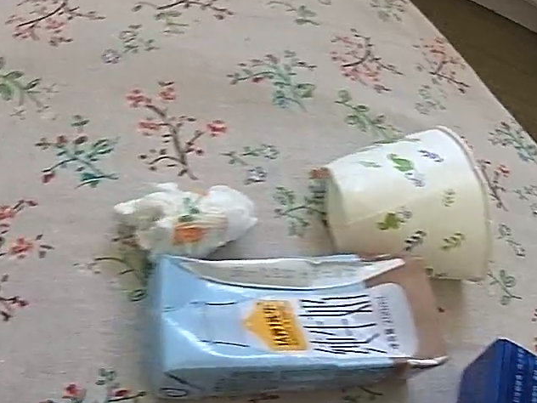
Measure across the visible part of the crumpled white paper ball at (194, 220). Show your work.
True span ~ 6.1 cm
Edges: (115, 218), (256, 222)
Span in the image = sqrt((256 - 115)**2 + (222 - 218)**2) = 141 px
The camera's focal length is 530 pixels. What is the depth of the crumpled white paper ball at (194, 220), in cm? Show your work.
Depth = focal length * true span / span in the image = 530 * 6.1 / 141 = 22.9 cm
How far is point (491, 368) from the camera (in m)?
0.20
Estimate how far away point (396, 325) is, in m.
0.21
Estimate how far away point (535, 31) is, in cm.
93.9
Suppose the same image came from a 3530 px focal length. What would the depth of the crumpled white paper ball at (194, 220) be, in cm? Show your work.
Depth = focal length * true span / span in the image = 3530 * 6.1 / 141 = 152.7 cm
